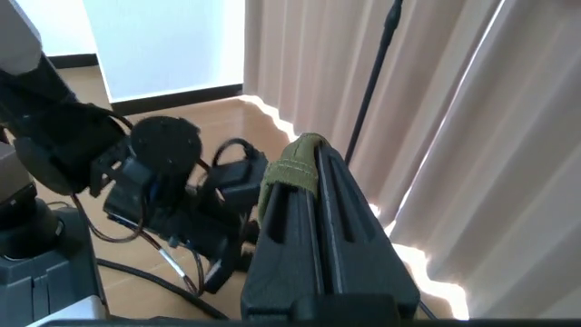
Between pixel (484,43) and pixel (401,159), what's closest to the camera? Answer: pixel (484,43)
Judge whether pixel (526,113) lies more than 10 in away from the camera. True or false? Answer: true
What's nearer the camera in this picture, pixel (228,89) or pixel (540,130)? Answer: pixel (540,130)
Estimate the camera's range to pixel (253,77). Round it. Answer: 67 in
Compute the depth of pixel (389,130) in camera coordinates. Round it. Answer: 39 in
